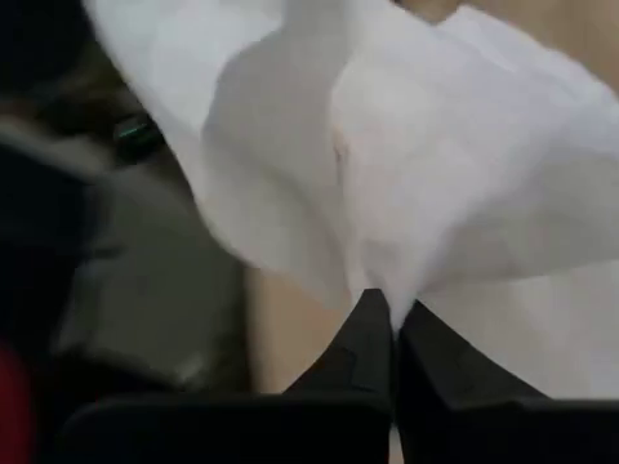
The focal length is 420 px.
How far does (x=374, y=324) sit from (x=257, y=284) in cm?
42.3

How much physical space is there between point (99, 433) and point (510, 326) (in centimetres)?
33.4

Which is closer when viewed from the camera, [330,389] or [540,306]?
[330,389]

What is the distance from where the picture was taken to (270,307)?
1.550 feet

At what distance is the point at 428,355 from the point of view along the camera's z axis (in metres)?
0.068

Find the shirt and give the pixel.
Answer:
[381,286]

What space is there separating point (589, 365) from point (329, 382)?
309 millimetres

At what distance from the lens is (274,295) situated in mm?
475

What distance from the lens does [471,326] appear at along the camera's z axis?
1.075 ft

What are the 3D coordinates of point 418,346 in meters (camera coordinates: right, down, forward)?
(0.019, 0.020, 0.072)

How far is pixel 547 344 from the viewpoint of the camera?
0.986ft

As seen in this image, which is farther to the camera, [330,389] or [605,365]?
[605,365]

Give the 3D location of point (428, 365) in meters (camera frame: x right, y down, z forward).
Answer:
(0.019, 0.021, 0.066)

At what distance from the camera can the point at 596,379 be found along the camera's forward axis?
0.279 m

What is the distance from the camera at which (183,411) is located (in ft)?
0.115

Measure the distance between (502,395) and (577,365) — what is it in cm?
29.8

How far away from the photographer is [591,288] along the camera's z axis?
0.968 feet

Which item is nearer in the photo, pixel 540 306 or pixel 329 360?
pixel 329 360
